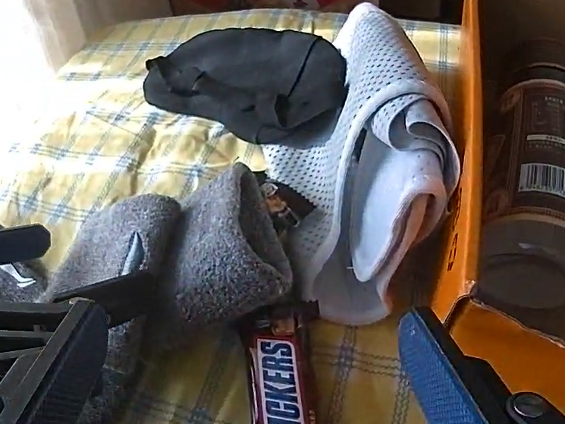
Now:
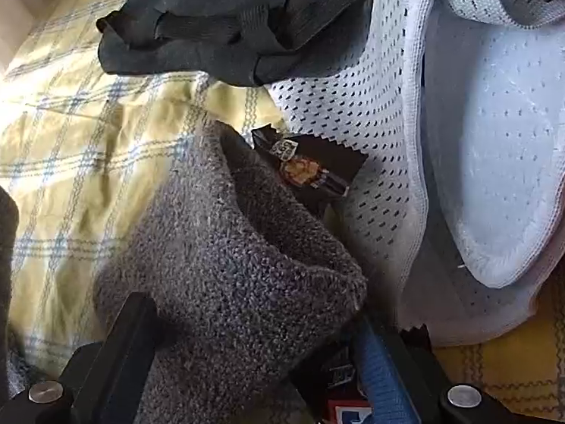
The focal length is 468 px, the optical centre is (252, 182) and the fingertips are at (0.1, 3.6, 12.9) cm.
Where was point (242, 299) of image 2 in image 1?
[223, 267]
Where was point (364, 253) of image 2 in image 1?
[297, 257]
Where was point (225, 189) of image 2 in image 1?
[235, 207]
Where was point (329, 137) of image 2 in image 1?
[293, 187]
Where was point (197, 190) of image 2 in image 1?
[219, 202]
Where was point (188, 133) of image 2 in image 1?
[201, 163]
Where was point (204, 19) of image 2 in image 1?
[230, 87]
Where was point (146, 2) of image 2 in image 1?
[189, 59]
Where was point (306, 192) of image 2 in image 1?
[275, 218]
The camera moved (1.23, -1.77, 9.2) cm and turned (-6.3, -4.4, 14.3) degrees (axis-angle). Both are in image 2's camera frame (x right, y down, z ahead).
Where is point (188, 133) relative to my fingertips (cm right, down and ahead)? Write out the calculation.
In image 1: (201, 163)
Lens distortion: small
Corrected for the turn = (201, 163) rotated by (6.3, 4.4, -14.3) degrees = (227, 121)
Disparity in x = 227 − 188 = 39 px
Pixels from centre = 227 − 252 = -25 px
Depth = (focal length × move right − pixels from centre × move ahead) / disparity = (468 × 1.23 − (-25) × 9.2) / 39 = (575.64 − (-230)) / 39 = 805.64 / 39 = 20.7 cm
Right of the camera = (x − centre x) × depth / focal length = (188 − 252) × 20.7 / 468 = -2.8 cm
Down from the camera = (y − centre y) × depth / focal length = (133 − 182) × 20.7 / 468 = -2.2 cm
From the fingertips = (right, down, depth) − fingertips = (-2.8, -2.2, 20.7) − (0.1, 3.6, 12.9) = (-2.9, -5.8, 7.8) cm
Between the fingers? no
